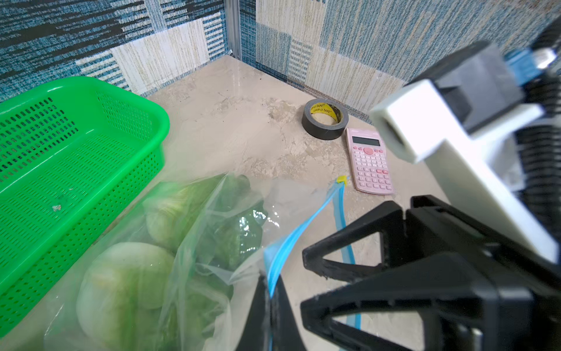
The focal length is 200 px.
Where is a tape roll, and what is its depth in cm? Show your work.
Pixel: (324, 132)
Edge pixels: (303, 114), (346, 124)
Apparent size = √((346 - 303)² + (124 - 114)²) = 44 px
True size ≈ 10.3 cm
Distance = focal length · true size / apparent size = 200 · 10.3 / 44 = 46.8 cm
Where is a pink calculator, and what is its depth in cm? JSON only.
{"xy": [367, 148], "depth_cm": 43.9}
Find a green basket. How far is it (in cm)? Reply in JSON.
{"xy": [82, 133], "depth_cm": 40.3}
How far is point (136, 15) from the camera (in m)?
0.44
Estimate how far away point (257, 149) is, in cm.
42.7
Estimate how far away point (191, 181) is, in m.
0.37
